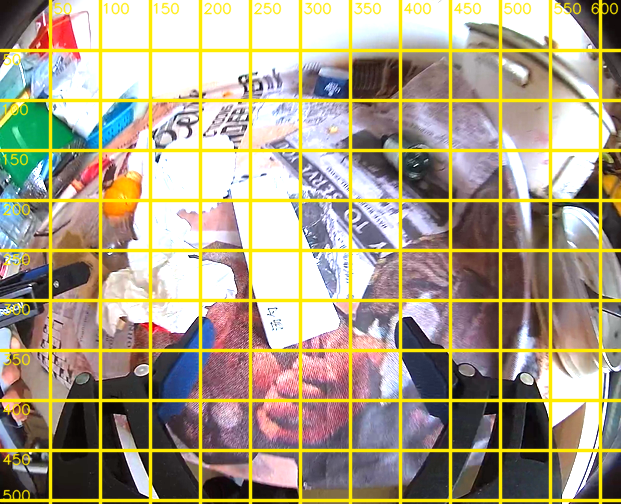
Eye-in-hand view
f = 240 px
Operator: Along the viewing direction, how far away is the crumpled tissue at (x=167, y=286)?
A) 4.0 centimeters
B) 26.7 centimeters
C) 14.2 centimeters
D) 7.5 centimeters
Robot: C)
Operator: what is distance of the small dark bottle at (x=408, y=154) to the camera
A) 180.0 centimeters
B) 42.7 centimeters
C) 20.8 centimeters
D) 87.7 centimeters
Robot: C)
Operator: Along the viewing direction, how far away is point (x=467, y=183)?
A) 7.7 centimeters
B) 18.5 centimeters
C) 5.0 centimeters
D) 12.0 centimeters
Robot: B)
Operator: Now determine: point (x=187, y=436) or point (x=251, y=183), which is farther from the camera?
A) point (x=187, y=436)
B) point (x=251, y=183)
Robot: B)
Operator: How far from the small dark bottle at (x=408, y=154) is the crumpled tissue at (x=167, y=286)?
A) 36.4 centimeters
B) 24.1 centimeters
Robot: B)
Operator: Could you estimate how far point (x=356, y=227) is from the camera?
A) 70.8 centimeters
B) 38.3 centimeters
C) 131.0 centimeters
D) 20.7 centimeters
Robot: D)
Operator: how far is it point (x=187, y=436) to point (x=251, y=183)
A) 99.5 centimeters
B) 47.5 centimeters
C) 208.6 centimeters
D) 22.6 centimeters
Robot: D)
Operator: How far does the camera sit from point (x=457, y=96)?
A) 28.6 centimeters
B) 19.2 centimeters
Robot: B)
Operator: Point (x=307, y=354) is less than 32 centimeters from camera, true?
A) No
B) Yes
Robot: B)
